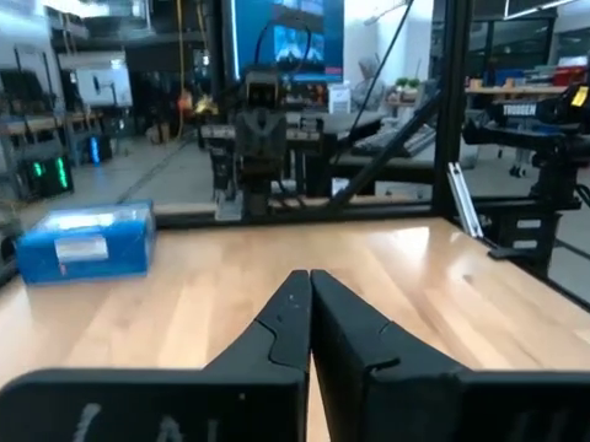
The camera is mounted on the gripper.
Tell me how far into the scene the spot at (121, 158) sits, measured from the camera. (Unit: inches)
234.4 inches or so.

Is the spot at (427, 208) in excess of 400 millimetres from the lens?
Yes.

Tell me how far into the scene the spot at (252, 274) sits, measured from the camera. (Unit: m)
The camera is 0.573 metres from the spot at (252, 274).

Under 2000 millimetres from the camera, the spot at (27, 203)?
No.

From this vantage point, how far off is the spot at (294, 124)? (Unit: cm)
It's 59.7 centimetres away.

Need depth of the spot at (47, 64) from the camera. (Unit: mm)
I'd say 5011 millimetres.

